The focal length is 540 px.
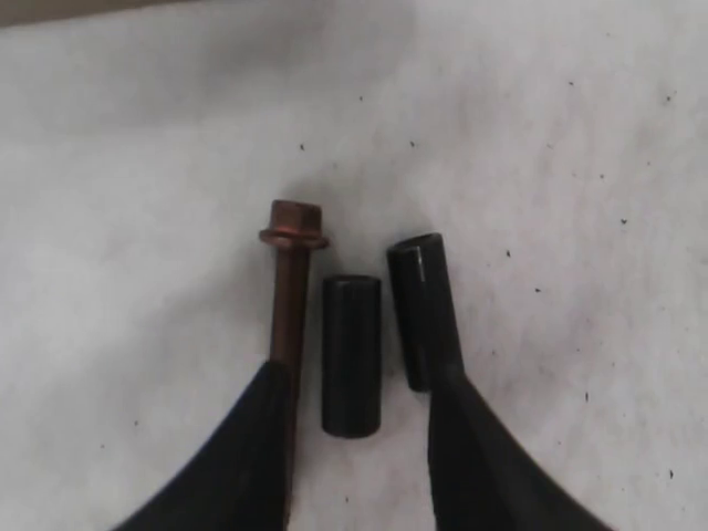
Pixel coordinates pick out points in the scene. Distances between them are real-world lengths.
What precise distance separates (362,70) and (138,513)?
11.0cm

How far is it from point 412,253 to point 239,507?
0.080 m

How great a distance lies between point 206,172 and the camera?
0.135m

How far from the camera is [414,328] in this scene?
143 millimetres

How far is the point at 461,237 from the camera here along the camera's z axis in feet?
0.500

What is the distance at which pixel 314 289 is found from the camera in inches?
5.68

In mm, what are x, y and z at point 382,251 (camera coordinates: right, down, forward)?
(7, 3, 148)

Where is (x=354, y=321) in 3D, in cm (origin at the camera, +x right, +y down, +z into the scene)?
(0.0, 2.0, 13.6)

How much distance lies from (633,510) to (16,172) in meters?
0.201

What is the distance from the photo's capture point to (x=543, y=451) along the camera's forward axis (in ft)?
0.542

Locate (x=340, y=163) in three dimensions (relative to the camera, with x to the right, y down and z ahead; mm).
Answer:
(-4, -21, 143)

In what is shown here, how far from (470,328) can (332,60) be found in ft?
0.269

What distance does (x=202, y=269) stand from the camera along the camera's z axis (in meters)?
0.137

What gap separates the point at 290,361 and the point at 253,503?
0.050 m

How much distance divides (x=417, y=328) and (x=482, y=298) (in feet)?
0.082

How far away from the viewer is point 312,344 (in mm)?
146

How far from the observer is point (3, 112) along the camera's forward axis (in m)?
0.125

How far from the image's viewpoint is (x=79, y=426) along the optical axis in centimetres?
13.5
